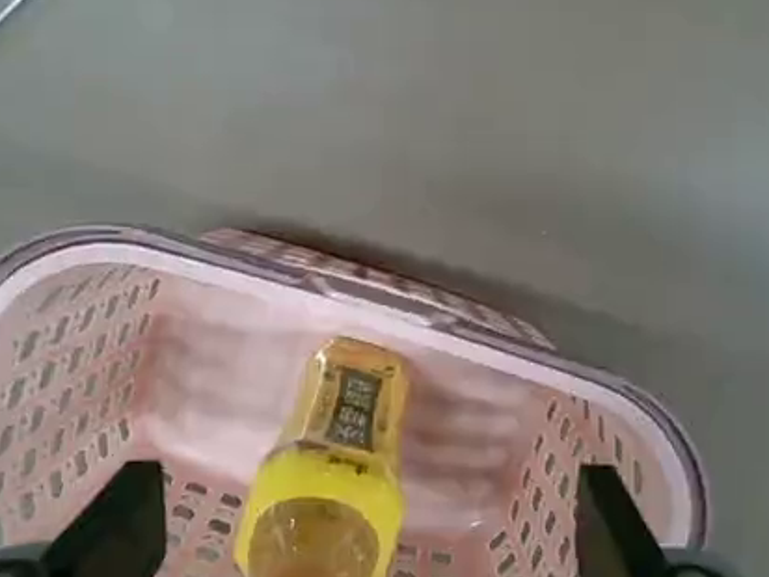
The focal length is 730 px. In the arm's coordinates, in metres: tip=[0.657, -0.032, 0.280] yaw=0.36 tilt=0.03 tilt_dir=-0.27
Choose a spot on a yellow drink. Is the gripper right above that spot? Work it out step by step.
Yellow drink: at (326, 501)
Going straight down, the gripper lands at: (387, 330)
Error right in the image ≈ -0.024 m
Error up in the image ≈ -0.063 m
Image right, in the arm's axes = (cos(yaw), sin(yaw)) = (cos(0.36), sin(0.36)) = (0.936, 0.352)
Image up, in the arm's axes = (-sin(yaw), cos(yaw)) = (-0.352, 0.936)
Move = error right × image right + error up × image up = -0.024 × (0.936, 0.352) + (-0.063) × (-0.352, 0.936) = (0.000, -0.067) m
Goal = tip + move = (0.657, -0.032) + (0.000, -0.067) = (0.657, -0.099) m
Distance to move = √(0.000² + (-0.067)²) = 0.067 m
Lined up (within 0.02 m)? 0.067 ≥ 0.02, so no
